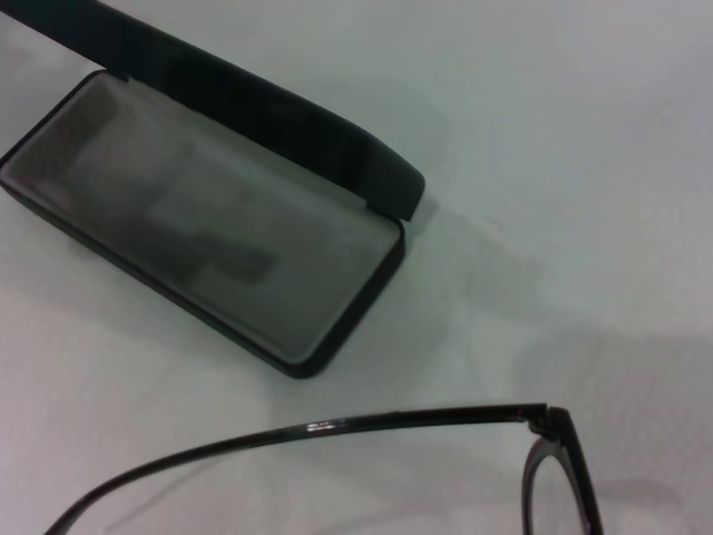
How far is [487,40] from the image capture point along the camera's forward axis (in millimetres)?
276

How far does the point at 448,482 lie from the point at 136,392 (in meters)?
0.105

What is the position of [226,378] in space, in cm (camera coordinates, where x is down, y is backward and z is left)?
(3.6, -22.3, 4.5)

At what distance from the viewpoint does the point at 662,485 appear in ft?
0.636

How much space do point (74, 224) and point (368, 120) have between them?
4.61 inches

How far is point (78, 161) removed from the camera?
263 mm

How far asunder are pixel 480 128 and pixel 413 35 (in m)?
0.055

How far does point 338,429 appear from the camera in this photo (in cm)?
21.0

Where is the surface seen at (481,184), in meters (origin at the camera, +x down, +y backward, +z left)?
(-0.031, -0.246, -0.043)

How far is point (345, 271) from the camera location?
232 millimetres

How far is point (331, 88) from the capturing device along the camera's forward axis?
0.273 meters

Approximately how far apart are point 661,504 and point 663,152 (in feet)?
0.403

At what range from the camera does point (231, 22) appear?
11.59 inches

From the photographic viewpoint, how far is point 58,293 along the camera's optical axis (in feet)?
0.797

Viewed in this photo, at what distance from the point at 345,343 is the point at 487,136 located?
97 mm

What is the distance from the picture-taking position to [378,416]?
0.693 feet

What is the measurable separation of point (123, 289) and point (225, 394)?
0.186ft

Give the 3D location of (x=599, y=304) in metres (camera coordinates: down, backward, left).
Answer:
(0.012, -0.221, -0.077)
